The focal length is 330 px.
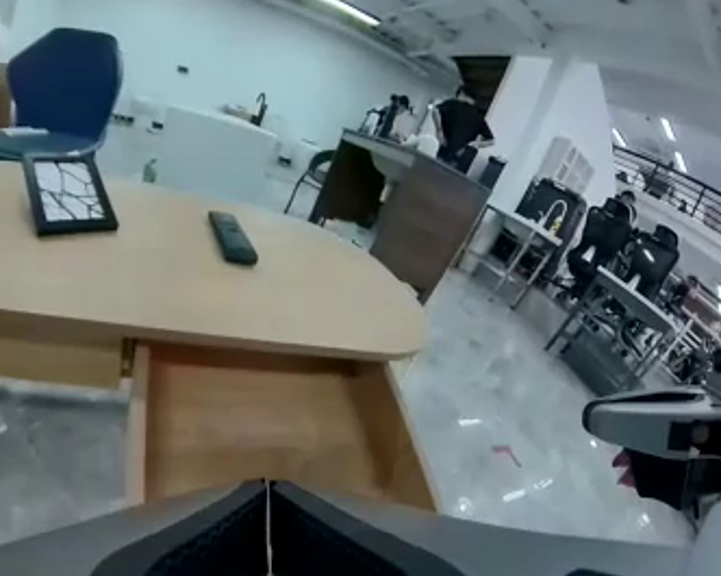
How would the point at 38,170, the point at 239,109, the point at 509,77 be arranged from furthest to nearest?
1. the point at 239,109
2. the point at 509,77
3. the point at 38,170

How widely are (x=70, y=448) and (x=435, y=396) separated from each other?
1.214 meters

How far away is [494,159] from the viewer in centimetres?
396.9

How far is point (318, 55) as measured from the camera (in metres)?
4.594

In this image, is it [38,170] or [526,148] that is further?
[526,148]

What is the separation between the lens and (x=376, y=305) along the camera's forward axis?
1.753ft

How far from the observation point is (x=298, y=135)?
5.123 metres

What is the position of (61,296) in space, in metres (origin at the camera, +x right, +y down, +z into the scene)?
(-0.273, 0.003, 0.221)

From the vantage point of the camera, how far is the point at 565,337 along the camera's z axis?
102.59 inches

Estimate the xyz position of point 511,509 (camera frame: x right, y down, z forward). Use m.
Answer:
(0.523, 0.685, 0.923)

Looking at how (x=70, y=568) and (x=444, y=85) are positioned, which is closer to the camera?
(x=70, y=568)

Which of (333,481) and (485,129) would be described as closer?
(333,481)

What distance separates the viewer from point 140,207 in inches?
18.12

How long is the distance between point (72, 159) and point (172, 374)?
1.199 ft

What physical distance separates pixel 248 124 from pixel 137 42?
3.680m

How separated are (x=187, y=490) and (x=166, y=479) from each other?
25 mm

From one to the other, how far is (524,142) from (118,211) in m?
3.916

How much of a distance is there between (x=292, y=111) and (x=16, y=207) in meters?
5.383

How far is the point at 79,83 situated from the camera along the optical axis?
0.753 metres

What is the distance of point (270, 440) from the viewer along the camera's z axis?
353 millimetres

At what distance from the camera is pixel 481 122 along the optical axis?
3.343 meters

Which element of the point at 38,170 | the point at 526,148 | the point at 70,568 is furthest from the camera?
the point at 526,148

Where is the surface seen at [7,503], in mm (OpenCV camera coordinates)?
(-562, 362, 266)
